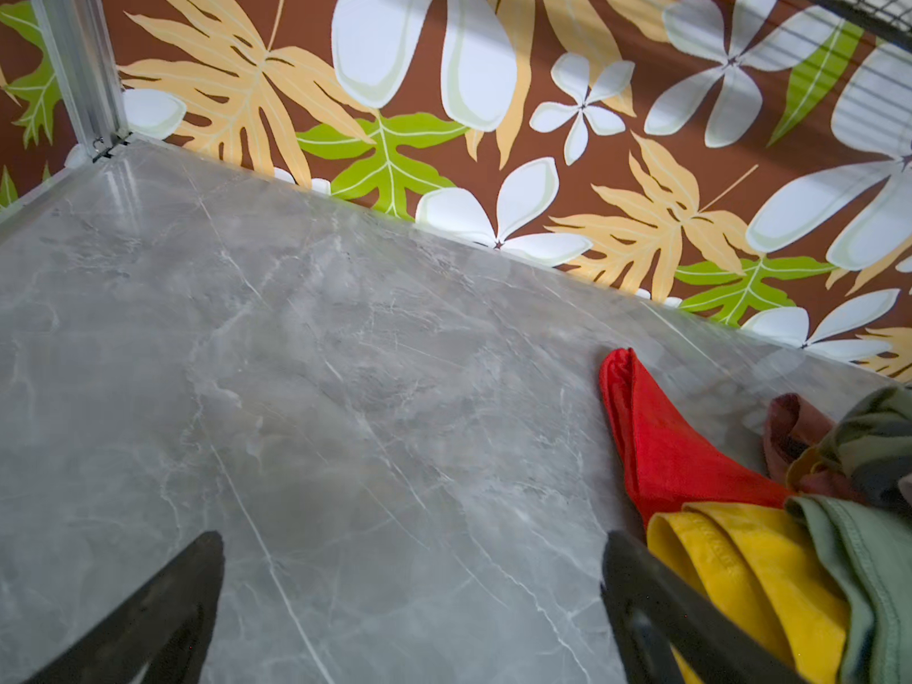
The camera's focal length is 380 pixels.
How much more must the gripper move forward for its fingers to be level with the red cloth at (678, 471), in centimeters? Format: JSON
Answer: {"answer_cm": 15.0}
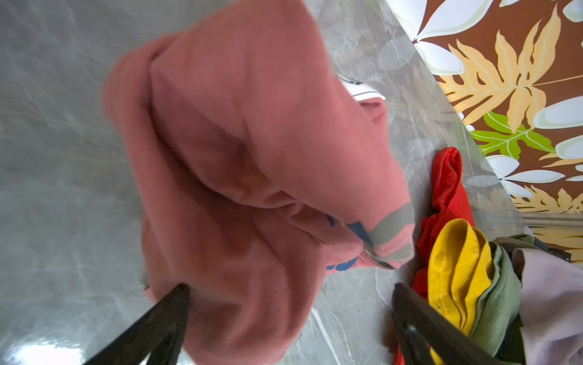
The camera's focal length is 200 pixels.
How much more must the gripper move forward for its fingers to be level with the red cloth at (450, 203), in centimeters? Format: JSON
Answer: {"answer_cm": 18.9}
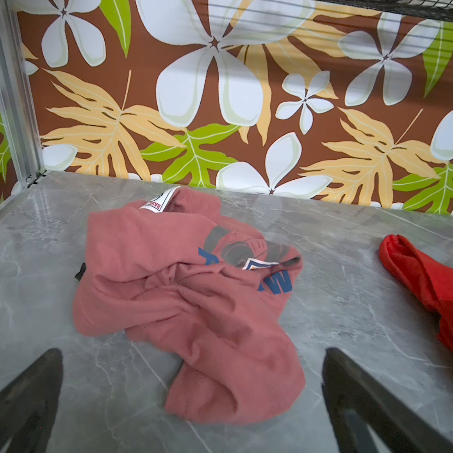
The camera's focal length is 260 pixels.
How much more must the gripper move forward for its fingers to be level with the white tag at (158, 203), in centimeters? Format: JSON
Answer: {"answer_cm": 17.6}
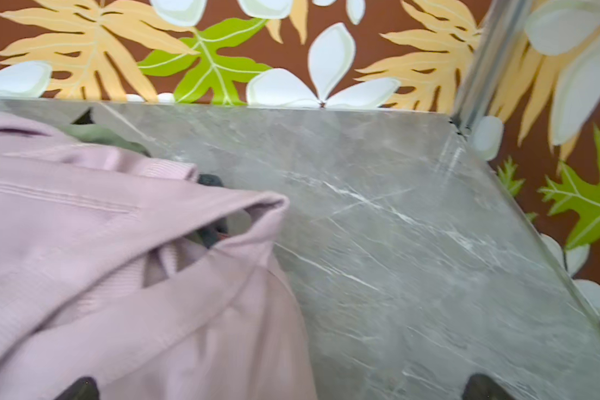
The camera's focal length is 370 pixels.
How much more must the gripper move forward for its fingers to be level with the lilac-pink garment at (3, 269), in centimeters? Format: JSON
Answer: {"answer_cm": 4.4}
